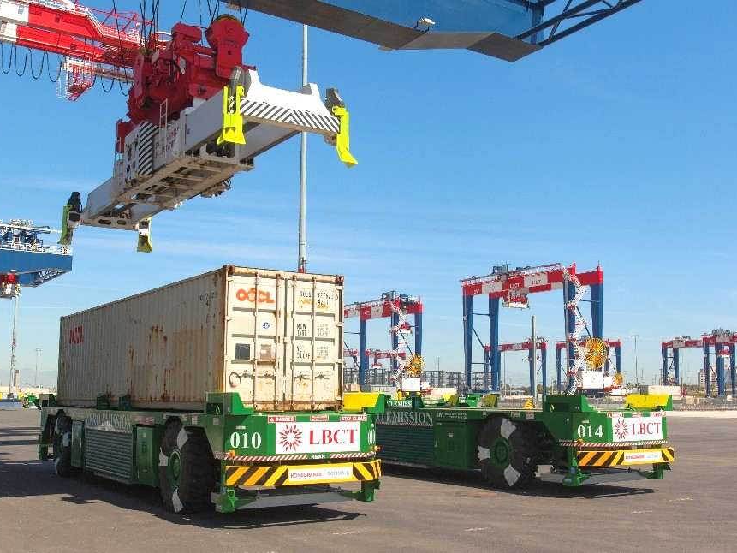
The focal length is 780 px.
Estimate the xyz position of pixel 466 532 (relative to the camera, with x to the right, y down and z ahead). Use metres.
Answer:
(1.20, 3.11, 9.46)

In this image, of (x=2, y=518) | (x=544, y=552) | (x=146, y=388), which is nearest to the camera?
(x=544, y=552)

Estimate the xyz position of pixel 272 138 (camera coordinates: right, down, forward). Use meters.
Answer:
(-1.44, -2.08, 11.68)

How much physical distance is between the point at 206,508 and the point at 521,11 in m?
9.37

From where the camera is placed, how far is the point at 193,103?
1187cm

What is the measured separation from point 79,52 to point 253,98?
1390 cm

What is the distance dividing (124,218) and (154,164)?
399 cm

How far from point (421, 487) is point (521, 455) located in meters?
2.07

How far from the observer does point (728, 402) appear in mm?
76993

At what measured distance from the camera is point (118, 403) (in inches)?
540

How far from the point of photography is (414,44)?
12.8 m

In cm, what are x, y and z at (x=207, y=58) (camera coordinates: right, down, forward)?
(-251, -340, 1212)

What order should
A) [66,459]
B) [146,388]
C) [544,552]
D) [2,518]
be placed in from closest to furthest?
1. [544,552]
2. [2,518]
3. [146,388]
4. [66,459]

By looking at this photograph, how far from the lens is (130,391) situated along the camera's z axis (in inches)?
523

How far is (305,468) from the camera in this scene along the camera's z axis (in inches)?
399

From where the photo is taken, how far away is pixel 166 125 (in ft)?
40.0

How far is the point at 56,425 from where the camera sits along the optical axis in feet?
52.6

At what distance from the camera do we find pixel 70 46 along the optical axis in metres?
22.0

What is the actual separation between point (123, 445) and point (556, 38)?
976 centimetres

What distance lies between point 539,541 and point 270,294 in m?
4.86

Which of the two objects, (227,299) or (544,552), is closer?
(544,552)

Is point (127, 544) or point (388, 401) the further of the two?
point (388, 401)

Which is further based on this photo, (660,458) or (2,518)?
(660,458)
